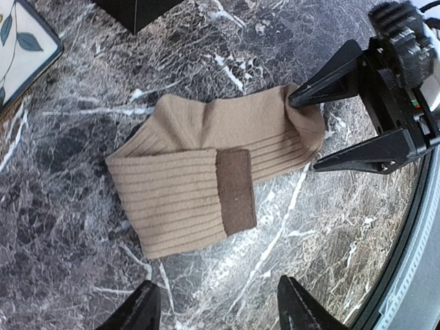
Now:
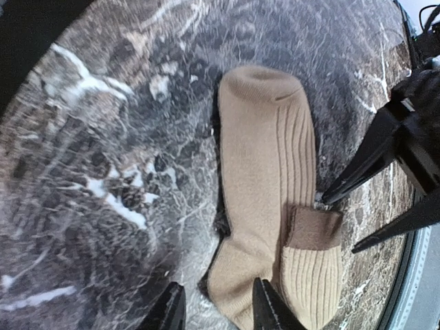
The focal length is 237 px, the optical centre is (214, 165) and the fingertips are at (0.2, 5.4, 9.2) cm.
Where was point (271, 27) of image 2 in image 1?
[323, 21]
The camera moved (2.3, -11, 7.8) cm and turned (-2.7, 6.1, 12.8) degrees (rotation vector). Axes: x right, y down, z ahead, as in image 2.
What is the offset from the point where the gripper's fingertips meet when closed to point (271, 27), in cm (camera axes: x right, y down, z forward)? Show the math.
Same point in image 1: (323, 21)
Lens distortion: too large to triangulate
Estimated depth ≈ 17.2 cm
Right of the camera ≈ 4.8 cm
Down from the camera ≈ -11.7 cm
From the fingertips = (right, down, depth) − fingertips = (4.8, -11.7, 17.2) − (0.2, 5.4, 9.2) = (4.6, -17.1, 8.0) cm
Between the fingers? no
